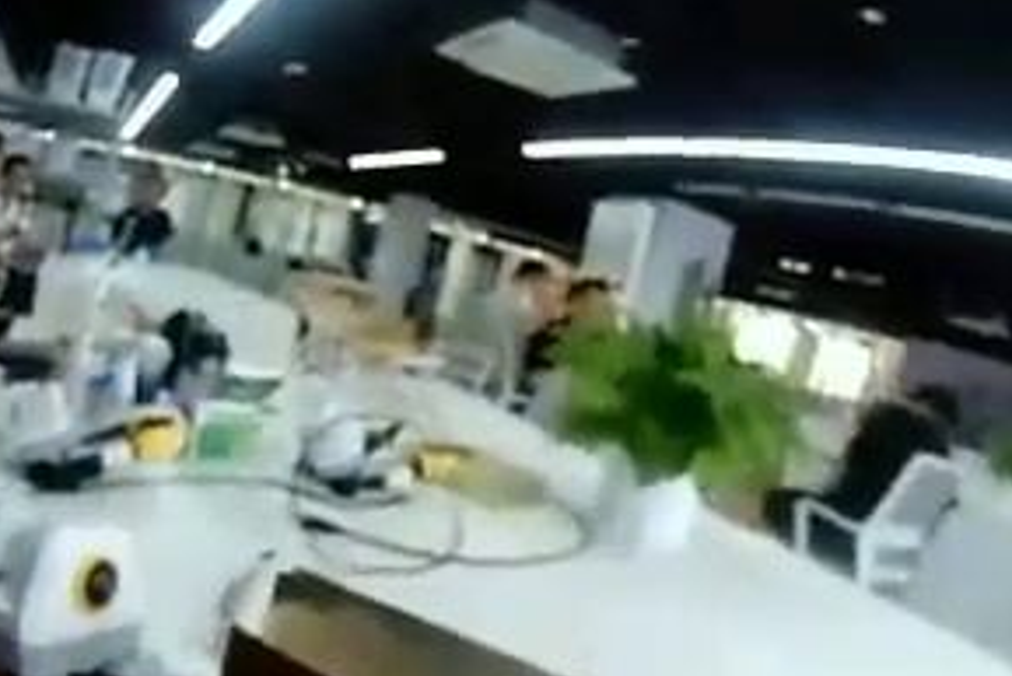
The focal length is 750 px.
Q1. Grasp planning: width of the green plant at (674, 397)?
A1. 19.3 cm

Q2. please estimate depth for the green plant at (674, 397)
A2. 90.8 cm

